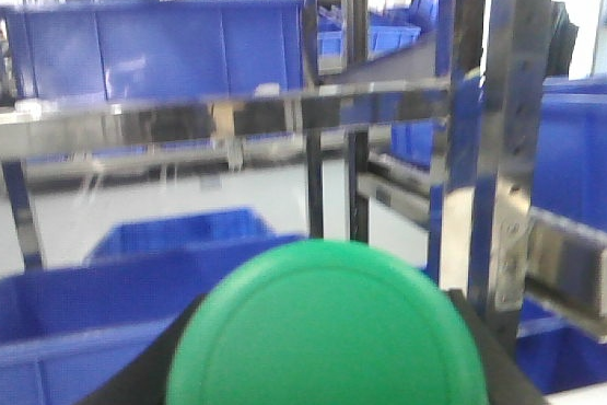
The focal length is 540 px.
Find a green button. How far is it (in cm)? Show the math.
Pixel: (325, 362)
Edges: (174, 359), (478, 359)
Size in pixels = 478 - 174 = 304 px
Real size ≈ 4.2 cm
Depth = focal length · real size / size in pixels = 540 · 4.2 / 304 = 7.5 cm
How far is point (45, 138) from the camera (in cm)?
46.8
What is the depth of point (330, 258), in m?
0.082
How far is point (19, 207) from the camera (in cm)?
114.4
